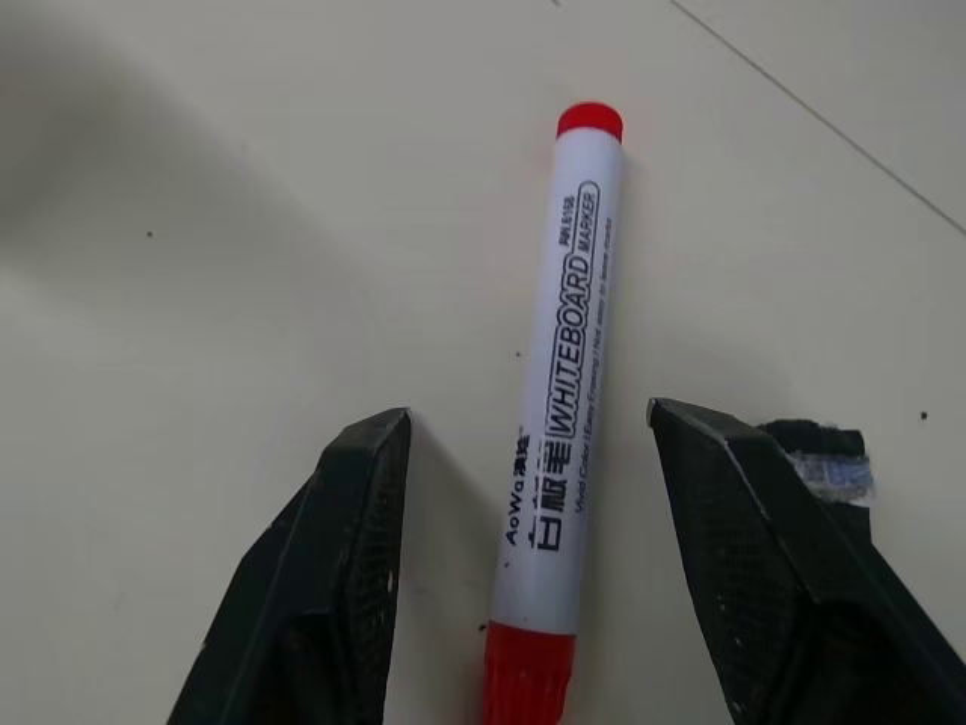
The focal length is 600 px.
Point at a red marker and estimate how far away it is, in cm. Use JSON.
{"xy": [554, 408], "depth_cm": 10.2}
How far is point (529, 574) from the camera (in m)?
0.094
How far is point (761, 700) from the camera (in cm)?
6.5
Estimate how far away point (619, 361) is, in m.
0.123
